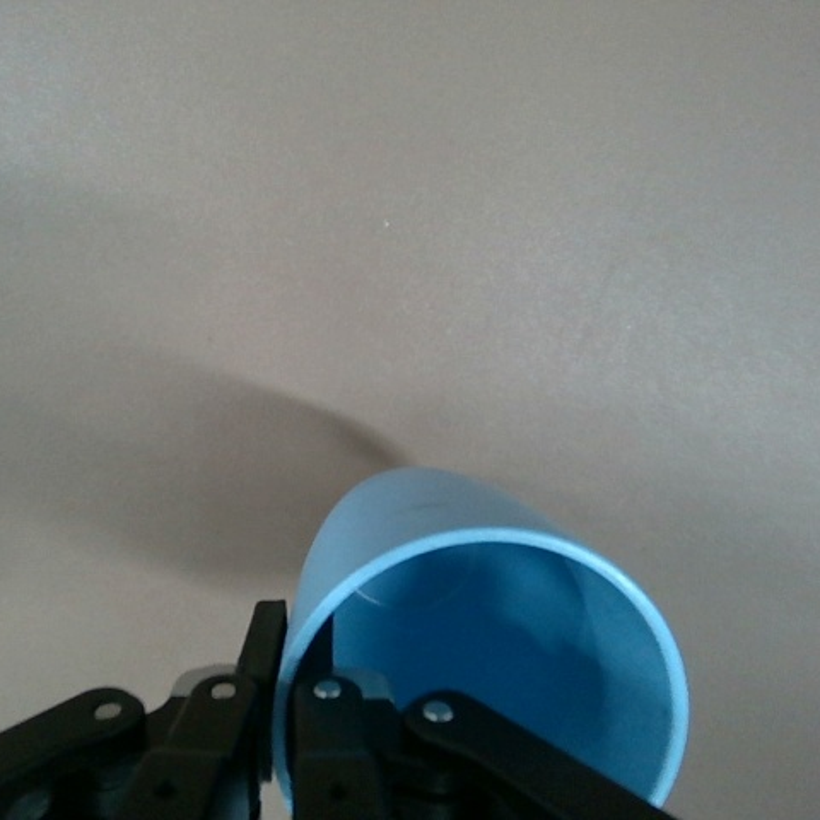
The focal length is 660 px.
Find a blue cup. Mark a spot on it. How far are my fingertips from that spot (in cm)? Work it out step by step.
Where the fingertips would meet: pixel (291, 667), depth ≈ 16.4 cm
Blue cup: pixel (448, 588), depth ≈ 23.4 cm
Forward = object depth - fingertip depth = 23.4 - 16.4 = 7.0 cm
Right of the fingertips ≈ 5.1 cm
Down from the fingertips ≈ -0.2 cm
Straight-line distance = √(forward² + right² + down²) = √(7.0² + 5.1² + (-0.2)²) = 8.7 cm
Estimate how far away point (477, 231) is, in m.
0.22
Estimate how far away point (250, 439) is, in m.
0.24
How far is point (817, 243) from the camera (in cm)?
22.7
